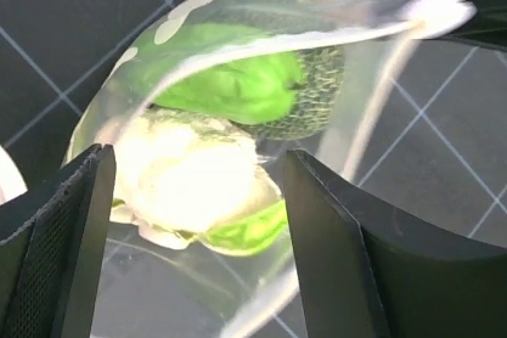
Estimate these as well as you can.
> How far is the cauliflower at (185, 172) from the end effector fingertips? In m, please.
0.104 m.
